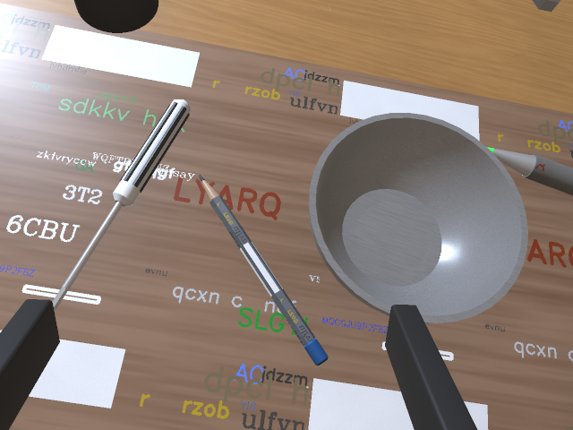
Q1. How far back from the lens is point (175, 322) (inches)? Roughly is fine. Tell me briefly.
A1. 9 inches.

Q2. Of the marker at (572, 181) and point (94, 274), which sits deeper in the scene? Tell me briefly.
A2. The marker at (572, 181) sits farther back.

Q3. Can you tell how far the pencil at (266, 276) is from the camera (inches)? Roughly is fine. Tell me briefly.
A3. It's 9 inches away.

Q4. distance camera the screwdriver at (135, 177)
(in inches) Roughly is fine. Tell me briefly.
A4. That's 9 inches.

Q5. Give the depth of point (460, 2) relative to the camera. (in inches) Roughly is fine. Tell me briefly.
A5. About 13 inches from the camera.

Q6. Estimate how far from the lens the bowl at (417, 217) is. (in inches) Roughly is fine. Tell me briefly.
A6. The depth is 10 inches.

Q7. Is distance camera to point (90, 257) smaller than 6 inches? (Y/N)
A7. N

